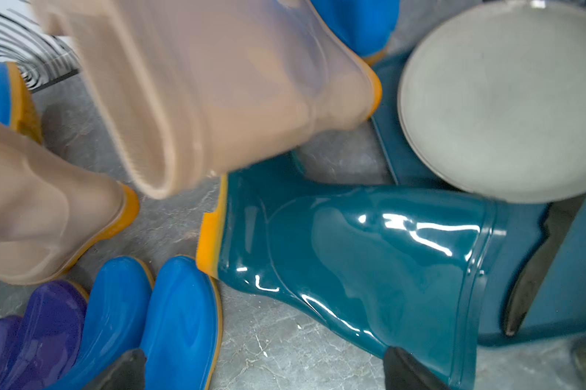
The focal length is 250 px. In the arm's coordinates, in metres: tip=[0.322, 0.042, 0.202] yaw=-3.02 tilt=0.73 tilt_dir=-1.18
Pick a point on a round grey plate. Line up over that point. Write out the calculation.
Round grey plate: pixel (511, 95)
Going straight down, the gripper lands at: (302, 313)
Offset right in the picture ≈ 0.221 m
Offset up in the picture ≈ 0.209 m
Picture right, in the arm's axes = (cos(yaw), sin(yaw)) = (cos(-3.02), sin(-3.02)) = (-0.993, -0.121)
Picture up, in the arm's axes = (-sin(yaw), cos(yaw)) = (0.121, -0.993)
Move = offset right · picture right + offset up · picture up = 0.221 · (-0.993, -0.121) + 0.209 · (0.121, -0.993) = (-0.194, -0.234) m
Target = tip + move = (0.322, 0.042) + (-0.194, -0.234) = (0.128, -0.192) m
Distance to move = √((-0.194)² + (-0.234)²) = 0.304 m
Already lined up (within 0.02 m)? 0.304 ≥ 0.02, so no
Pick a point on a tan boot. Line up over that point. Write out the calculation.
Tan boot: pixel (0, 192)
Going straight down, the gripper lands at: (302, 313)
Offset right in the picture ≈ -0.255 m
Offset up in the picture ≈ 0.098 m
Picture right, in the arm's axes = (cos(yaw), sin(yaw)) = (cos(-3.02), sin(-3.02)) = (-0.993, -0.121)
Picture up, in the arm's axes = (-sin(yaw), cos(yaw)) = (0.121, -0.993)
Move = offset right · picture right + offset up · picture up = -0.255 · (-0.993, -0.121) + 0.098 · (0.121, -0.993) = (0.265, -0.066) m
Target = tip + move = (0.322, 0.042) + (0.265, -0.066) = (0.587, -0.024) m
Distance to move = √(0.265² + (-0.066)²) = 0.273 m
Already lined up (within 0.02 m)? 0.273 ≥ 0.02, so no
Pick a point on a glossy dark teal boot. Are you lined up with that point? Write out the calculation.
Glossy dark teal boot: pixel (376, 258)
Going straight down, the gripper lands at: (302, 313)
Offset right in the picture ≈ 0.072 m
Offset up in the picture ≈ 0.051 m
Picture right, in the arm's axes = (cos(yaw), sin(yaw)) = (cos(-3.02), sin(-3.02)) = (-0.993, -0.121)
Picture up, in the arm's axes = (-sin(yaw), cos(yaw)) = (0.121, -0.993)
Move = offset right · picture right + offset up · picture up = 0.072 · (-0.993, -0.121) + 0.051 · (0.121, -0.993) = (-0.065, -0.059) m
Target = tip + move = (0.322, 0.042) + (-0.065, -0.059) = (0.257, -0.017) m
Distance to move = √((-0.065)² + (-0.059)²) = 0.088 m
Lined up (within 0.02 m)? 0.088 ≥ 0.02, so no
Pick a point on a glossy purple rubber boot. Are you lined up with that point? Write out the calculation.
Glossy purple rubber boot: pixel (42, 354)
Going straight down, the gripper lands at: (302, 313)
Offset right in the picture ≈ -0.310 m
Offset up in the picture ≈ -0.054 m
Picture right, in the arm's axes = (cos(yaw), sin(yaw)) = (cos(-3.02), sin(-3.02)) = (-0.993, -0.121)
Picture up, in the arm's axes = (-sin(yaw), cos(yaw)) = (0.121, -0.993)
Move = offset right · picture right + offset up · picture up = -0.310 · (-0.993, -0.121) + (-0.054) · (0.121, -0.993) = (0.301, 0.091) m
Target = tip + move = (0.322, 0.042) + (0.301, 0.091) = (0.623, 0.133) m
Distance to move = √(0.301² + 0.091²) = 0.314 m
Lined up (within 0.02 m)? 0.314 ≥ 0.02, so no
